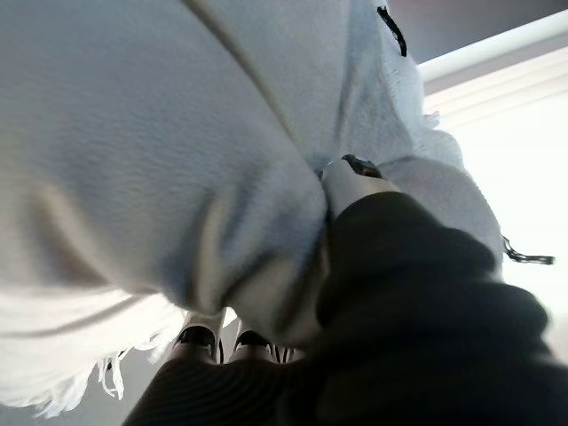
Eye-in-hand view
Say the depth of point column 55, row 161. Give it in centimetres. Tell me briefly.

6.1 centimetres from the camera.

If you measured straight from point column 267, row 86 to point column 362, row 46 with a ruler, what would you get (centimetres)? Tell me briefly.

Around 3.8 centimetres, point to point.

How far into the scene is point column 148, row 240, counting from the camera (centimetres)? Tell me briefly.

It's about 6.8 centimetres away.

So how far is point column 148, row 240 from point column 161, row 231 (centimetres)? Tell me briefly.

That's roughly 0.4 centimetres.

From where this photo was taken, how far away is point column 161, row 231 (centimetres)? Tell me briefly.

Around 6.8 centimetres.

